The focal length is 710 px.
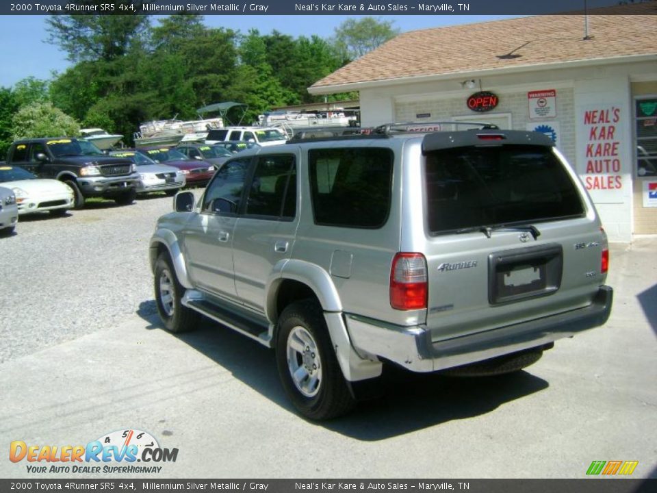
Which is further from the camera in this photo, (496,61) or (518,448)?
(496,61)

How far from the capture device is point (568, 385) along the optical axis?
18.5 feet

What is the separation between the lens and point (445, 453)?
4500 millimetres

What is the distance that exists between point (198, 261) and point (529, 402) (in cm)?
328

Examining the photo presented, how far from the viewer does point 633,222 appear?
36.4 feet

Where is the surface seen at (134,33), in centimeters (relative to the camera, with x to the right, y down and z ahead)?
(-1507, -1651, 5484)

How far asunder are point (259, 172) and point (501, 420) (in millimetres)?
2786

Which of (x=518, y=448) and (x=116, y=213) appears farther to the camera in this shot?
(x=116, y=213)

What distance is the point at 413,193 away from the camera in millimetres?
4348

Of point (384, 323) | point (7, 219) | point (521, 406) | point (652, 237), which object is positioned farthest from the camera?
point (7, 219)

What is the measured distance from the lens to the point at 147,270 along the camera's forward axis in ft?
35.6

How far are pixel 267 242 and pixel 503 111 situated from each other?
741 centimetres

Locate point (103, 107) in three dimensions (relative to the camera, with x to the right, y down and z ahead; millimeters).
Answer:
(-16571, -10215, 52031)

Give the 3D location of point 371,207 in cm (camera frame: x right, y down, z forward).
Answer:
(28, -25, 459)

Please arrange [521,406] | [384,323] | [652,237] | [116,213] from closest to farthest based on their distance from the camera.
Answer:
1. [384,323]
2. [521,406]
3. [652,237]
4. [116,213]

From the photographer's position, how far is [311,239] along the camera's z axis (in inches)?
199

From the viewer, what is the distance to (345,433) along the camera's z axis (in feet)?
16.1

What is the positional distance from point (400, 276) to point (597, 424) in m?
1.88

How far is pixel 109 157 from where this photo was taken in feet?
64.2

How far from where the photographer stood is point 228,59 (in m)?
66.4

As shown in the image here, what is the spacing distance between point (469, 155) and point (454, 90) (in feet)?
25.0

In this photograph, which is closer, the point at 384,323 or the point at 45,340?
the point at 384,323

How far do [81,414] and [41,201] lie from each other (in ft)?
41.7
